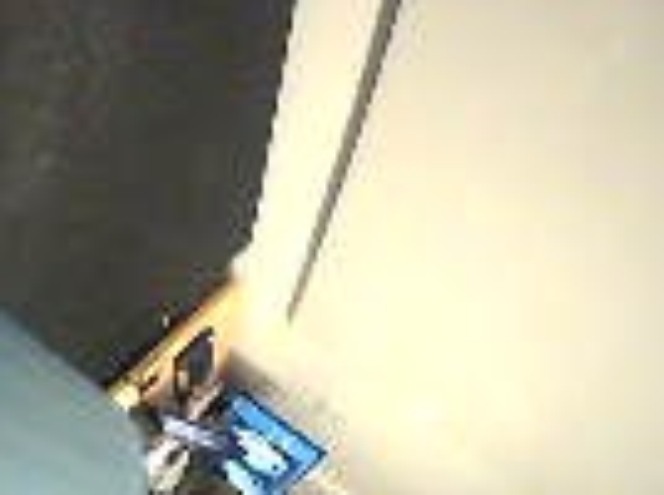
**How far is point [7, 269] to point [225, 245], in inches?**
19.8 inches

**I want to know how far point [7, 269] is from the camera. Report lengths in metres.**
0.291 metres

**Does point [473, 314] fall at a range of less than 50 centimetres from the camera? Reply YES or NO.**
NO

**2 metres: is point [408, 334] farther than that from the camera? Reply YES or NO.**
NO

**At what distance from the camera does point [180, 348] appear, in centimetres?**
82.7 centimetres

